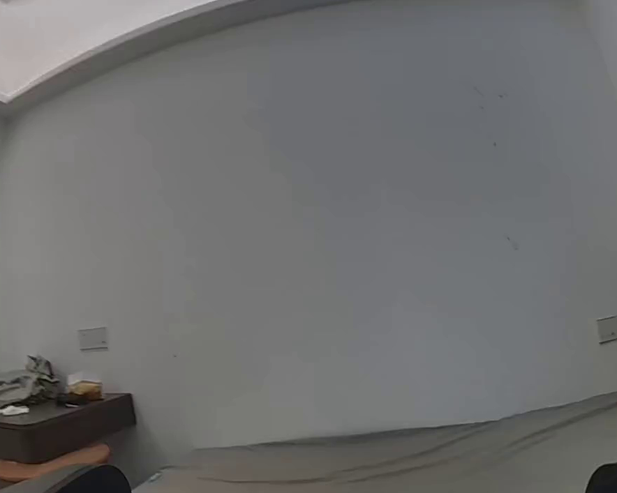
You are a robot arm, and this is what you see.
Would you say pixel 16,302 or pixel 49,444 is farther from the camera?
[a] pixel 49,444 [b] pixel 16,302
[b]
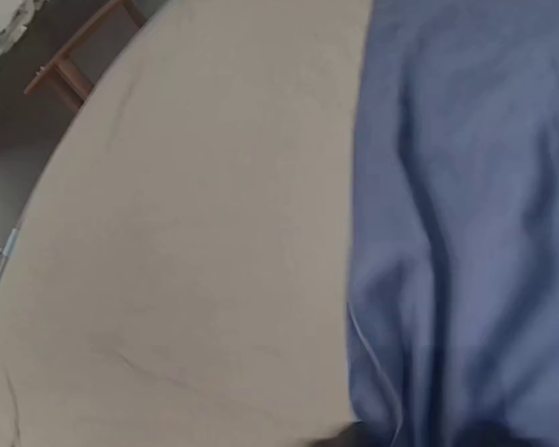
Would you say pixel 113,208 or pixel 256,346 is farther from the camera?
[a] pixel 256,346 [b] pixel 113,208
[b]
